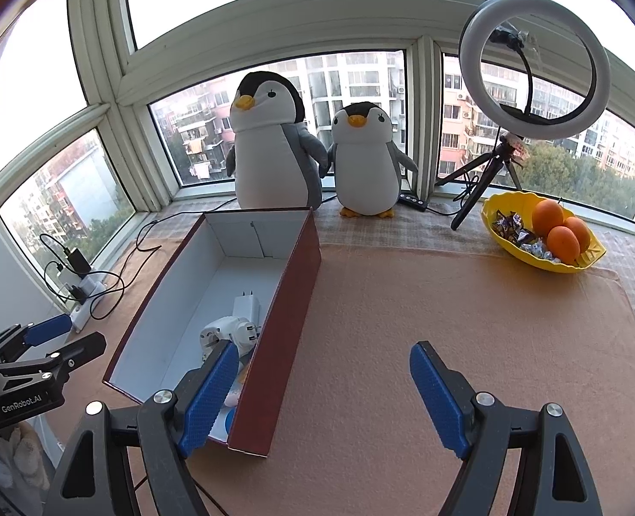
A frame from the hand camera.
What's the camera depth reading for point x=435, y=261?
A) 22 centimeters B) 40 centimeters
B)
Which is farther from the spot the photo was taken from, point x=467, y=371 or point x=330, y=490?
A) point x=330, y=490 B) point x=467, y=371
B)
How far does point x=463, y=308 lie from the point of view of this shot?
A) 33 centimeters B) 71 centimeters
A)
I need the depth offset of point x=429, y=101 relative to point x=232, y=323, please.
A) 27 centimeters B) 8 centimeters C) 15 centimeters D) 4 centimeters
B)
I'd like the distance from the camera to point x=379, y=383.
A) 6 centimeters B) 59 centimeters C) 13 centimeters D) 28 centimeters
D)
